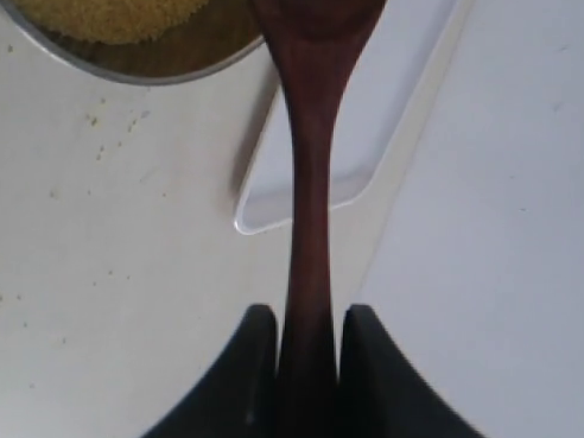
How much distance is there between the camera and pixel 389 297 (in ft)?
2.27

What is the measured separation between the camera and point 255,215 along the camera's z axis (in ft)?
1.31

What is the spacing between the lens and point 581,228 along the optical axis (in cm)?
50.7

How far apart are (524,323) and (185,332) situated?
0.34m

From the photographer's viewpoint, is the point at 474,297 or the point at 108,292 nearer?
the point at 108,292

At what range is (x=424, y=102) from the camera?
54.9 centimetres

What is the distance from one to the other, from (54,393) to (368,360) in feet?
0.99

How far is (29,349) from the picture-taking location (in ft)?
1.01

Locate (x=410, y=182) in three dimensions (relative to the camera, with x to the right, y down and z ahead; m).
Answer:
(0.126, -0.039, 0.617)

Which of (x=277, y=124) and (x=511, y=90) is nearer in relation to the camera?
(x=277, y=124)

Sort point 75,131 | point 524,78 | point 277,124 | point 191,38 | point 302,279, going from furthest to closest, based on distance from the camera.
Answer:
1. point 524,78
2. point 277,124
3. point 75,131
4. point 191,38
5. point 302,279

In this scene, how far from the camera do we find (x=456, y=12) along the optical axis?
492 mm

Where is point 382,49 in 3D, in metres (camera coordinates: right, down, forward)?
(0.066, -0.123, 0.418)

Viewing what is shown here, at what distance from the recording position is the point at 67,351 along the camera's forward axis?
0.33 meters

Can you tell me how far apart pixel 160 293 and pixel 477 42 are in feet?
1.16

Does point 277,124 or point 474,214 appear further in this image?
point 474,214

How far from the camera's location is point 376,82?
1.440 feet

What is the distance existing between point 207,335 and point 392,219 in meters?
0.27

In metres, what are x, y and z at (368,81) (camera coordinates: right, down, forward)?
(0.057, -0.102, 0.428)

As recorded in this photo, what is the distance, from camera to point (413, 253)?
64.5cm

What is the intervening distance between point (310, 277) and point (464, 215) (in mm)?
505

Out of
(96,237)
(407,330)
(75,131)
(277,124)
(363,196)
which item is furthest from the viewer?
(407,330)

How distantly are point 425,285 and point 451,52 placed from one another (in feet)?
0.84
